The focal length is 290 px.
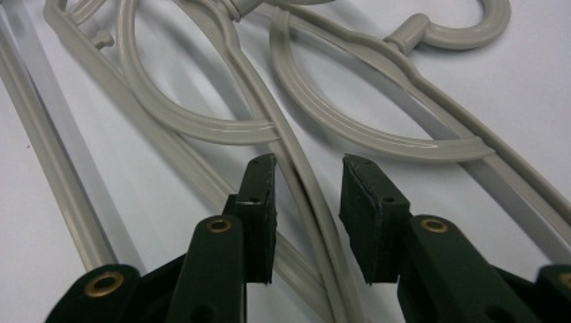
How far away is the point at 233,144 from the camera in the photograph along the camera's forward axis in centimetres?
10.2

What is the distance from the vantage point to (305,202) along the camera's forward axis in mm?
99

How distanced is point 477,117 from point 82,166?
7.34 inches

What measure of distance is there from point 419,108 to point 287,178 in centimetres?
7.4

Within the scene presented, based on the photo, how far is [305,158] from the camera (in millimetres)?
103

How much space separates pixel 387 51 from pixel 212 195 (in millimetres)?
104

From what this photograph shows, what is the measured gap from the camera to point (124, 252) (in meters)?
0.123

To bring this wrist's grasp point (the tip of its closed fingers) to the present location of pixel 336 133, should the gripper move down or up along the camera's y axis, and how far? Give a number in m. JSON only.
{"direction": "up", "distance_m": 0.018}

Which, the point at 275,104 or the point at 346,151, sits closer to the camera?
the point at 275,104

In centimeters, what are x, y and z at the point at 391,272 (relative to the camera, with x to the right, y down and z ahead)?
(2.7, 2.9, 7.5)

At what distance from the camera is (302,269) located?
97 mm

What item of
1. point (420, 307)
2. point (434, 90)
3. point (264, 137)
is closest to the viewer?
point (420, 307)

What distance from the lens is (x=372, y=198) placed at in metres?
0.076

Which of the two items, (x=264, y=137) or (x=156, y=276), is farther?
(x=264, y=137)

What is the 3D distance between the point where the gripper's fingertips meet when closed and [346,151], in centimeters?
3.0

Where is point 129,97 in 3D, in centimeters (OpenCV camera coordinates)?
(-6.7, -2.8, 12.6)

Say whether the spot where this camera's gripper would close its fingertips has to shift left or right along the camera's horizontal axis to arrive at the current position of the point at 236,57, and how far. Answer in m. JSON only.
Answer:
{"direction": "left", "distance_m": 0.030}

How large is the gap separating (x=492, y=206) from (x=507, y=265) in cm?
2.3

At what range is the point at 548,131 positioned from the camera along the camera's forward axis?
0.129 meters

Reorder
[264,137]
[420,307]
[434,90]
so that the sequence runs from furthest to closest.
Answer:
[434,90]
[264,137]
[420,307]

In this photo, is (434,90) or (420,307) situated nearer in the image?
(420,307)

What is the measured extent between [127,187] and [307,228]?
0.088 meters

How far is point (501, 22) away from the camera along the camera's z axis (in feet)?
0.483

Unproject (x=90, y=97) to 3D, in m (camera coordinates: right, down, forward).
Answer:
(-0.102, -0.034, 0.153)

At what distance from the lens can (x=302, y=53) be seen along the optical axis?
15.3 cm

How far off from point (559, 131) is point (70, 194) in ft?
0.729

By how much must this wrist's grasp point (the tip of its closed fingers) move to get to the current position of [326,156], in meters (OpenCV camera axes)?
(0.010, -0.009, 0.020)
